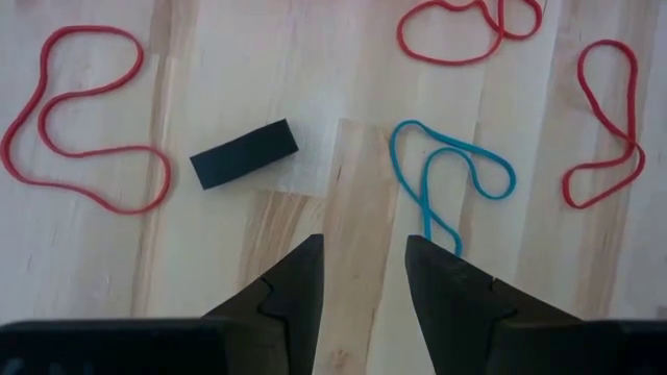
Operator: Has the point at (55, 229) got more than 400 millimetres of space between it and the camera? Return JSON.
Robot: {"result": false}
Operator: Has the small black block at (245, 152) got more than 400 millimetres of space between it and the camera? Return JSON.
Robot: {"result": false}
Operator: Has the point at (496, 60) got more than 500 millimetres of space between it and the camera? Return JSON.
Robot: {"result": false}
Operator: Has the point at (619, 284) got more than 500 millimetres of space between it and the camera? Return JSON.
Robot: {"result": false}
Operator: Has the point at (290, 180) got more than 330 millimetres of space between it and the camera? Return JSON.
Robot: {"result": false}
